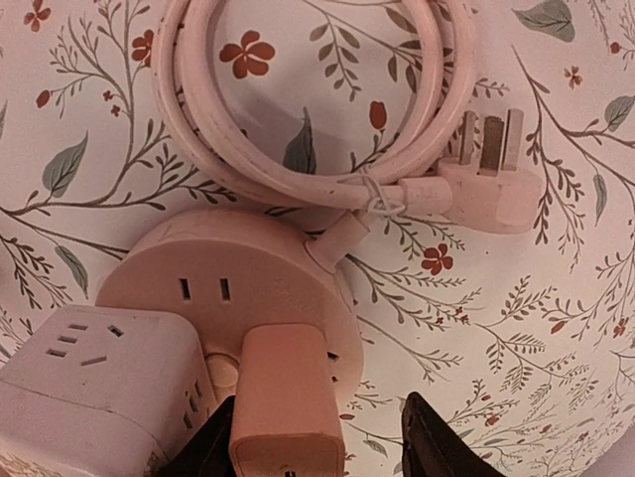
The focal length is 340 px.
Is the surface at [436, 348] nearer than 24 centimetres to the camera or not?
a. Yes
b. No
a
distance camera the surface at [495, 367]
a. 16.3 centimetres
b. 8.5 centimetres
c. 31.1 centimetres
a
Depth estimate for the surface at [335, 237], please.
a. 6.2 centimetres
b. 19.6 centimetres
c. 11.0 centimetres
c
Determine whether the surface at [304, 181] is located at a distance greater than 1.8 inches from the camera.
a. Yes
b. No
a
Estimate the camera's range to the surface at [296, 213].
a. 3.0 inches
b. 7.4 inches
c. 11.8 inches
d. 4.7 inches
d
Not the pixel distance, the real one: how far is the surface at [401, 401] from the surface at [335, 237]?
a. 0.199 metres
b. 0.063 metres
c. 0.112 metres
c
